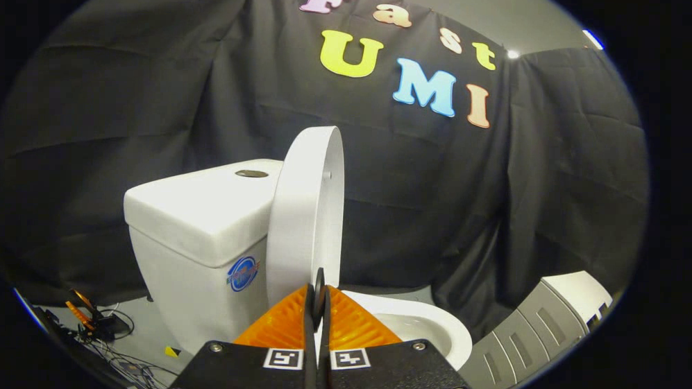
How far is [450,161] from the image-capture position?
1.089 meters

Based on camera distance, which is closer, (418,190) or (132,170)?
(132,170)

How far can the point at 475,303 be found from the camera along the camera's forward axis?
97.1 cm

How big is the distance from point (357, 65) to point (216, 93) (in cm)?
70.3

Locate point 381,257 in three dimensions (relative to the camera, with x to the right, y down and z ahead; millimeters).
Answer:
(185, 366, 1110)

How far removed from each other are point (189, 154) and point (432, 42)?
154.0 cm

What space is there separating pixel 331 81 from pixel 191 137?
28.35 inches

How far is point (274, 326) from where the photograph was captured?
0.290 ft

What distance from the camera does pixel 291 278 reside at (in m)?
0.131

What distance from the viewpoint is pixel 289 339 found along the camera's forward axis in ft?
0.262

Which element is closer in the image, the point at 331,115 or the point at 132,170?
the point at 132,170

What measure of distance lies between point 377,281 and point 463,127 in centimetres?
105.4

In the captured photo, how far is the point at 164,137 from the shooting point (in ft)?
2.200

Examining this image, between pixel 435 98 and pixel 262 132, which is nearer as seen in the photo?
pixel 262 132

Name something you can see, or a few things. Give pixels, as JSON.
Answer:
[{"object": "small yellow marker", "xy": [171, 351]}, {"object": "tank", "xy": [193, 214]}, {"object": "round flush button", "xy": [251, 174]}]

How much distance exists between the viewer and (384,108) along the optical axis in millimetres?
1008

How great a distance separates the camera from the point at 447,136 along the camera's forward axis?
3.511ft

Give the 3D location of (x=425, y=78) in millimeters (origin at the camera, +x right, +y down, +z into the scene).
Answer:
(448, -712, 1022)
